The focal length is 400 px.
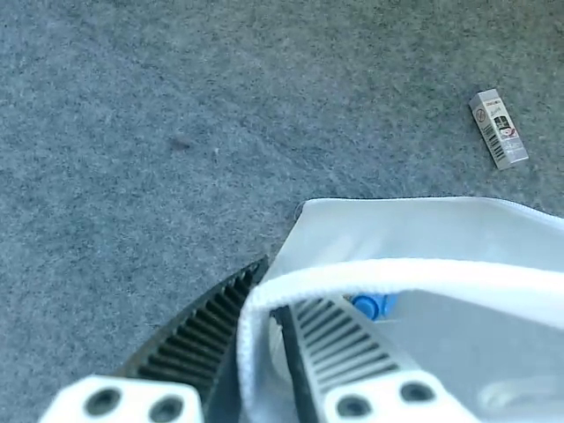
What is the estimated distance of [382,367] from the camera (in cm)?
8.5

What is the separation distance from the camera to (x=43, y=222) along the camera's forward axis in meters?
0.278

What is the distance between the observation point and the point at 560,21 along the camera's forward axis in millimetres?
331

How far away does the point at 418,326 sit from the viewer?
24.3 cm

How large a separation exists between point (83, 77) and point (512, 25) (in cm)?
34.8

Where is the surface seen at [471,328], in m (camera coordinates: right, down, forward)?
(0.113, 0.070, 0.239)

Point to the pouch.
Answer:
(423,239)

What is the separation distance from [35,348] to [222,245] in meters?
0.135

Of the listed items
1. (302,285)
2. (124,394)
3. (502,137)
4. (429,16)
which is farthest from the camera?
(429,16)

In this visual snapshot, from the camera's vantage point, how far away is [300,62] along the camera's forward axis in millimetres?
316

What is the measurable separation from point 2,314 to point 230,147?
18.8cm

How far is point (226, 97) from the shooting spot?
0.307 m

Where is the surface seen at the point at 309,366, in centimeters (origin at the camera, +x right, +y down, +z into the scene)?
(0.6, 3.4, 8.8)

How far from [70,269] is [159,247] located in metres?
0.060

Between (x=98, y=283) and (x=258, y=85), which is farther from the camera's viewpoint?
(x=258, y=85)

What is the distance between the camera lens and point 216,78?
12.24 inches

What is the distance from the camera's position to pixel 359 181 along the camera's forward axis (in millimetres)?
290

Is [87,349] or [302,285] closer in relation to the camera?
[302,285]

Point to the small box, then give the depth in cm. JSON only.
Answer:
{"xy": [500, 129], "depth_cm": 28.7}
